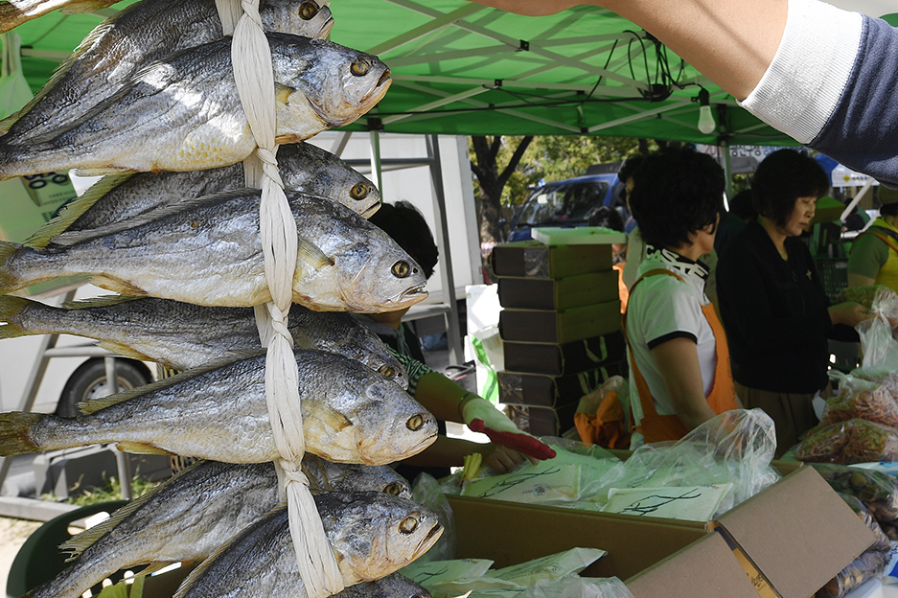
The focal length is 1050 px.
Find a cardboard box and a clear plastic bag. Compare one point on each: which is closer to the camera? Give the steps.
Cardboard box: at (694, 568), depth ≈ 107.5 cm
Clear plastic bag: at (698, 462), depth ≈ 138.4 cm
Comparison: 107.5 < 138.4
Closer to the camera: cardboard box
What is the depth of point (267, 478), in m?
0.758
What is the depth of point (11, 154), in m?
0.731
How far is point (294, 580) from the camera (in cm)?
71.9
